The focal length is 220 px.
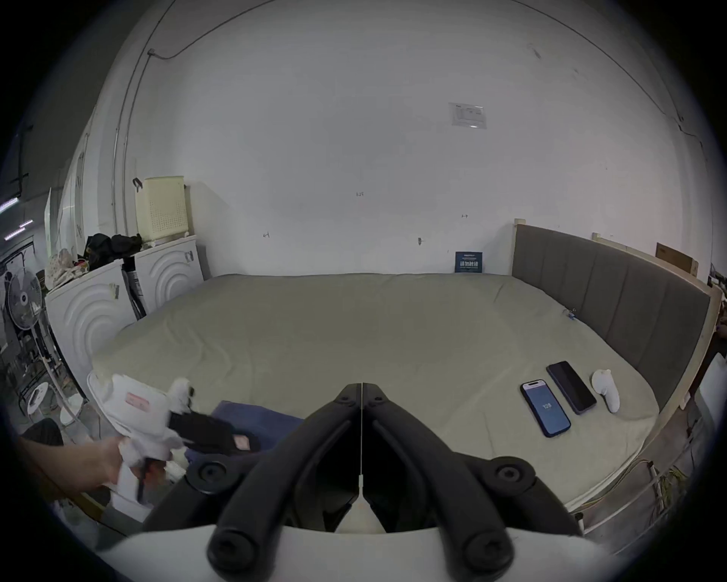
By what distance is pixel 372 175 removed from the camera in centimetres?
110.8

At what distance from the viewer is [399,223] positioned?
3.904 feet

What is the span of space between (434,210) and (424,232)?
0.140 m

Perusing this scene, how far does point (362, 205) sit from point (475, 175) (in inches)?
27.49

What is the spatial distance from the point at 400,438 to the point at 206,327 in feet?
2.833

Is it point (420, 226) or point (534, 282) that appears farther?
point (420, 226)

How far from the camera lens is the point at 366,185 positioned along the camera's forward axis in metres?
1.135

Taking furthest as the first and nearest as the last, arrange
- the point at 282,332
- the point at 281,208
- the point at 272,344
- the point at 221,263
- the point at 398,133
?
the point at 221,263 > the point at 281,208 > the point at 398,133 > the point at 282,332 > the point at 272,344

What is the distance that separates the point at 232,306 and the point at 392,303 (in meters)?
0.699

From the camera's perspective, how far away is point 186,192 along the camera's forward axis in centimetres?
124.6

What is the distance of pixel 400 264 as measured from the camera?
4.166ft

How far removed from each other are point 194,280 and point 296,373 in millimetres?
1364

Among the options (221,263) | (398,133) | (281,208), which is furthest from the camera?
(221,263)

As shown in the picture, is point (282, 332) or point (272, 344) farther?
point (282, 332)

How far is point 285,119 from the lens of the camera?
1010mm

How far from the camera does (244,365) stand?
490 millimetres

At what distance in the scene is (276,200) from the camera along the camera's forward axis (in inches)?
47.93

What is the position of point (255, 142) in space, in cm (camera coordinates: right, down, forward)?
(-70.7, -97.6, 107.9)

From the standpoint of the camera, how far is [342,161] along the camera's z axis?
1.094m

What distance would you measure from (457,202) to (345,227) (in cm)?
67.2

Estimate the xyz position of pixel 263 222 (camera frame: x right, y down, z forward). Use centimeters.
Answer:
(-65.7, -45.3, 127.7)

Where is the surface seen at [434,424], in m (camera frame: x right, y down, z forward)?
(0.130, 0.244, 0.331)
